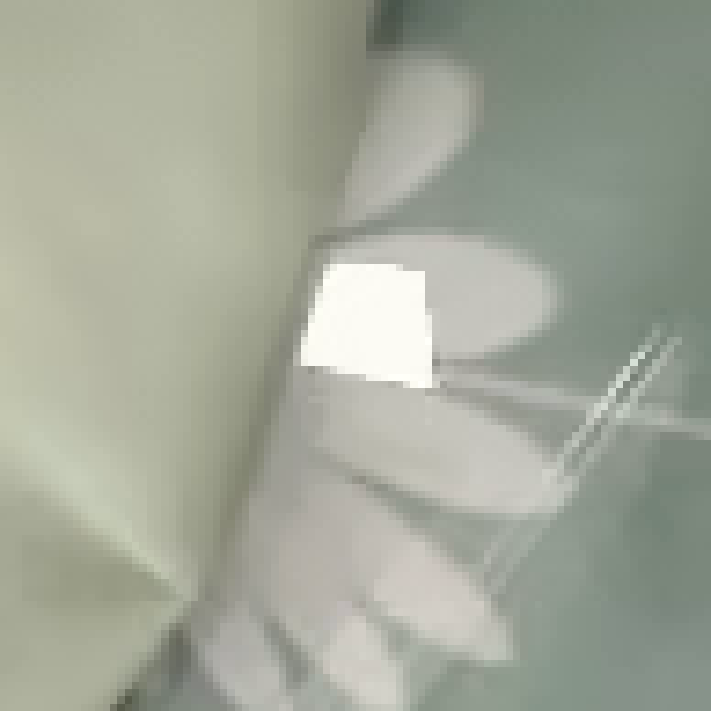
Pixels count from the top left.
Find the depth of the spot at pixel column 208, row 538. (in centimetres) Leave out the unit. 21.5
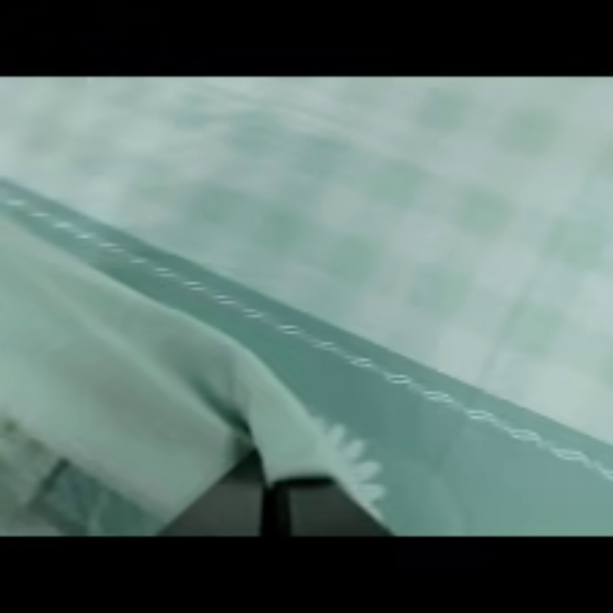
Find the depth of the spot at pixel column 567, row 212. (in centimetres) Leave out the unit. 48.4
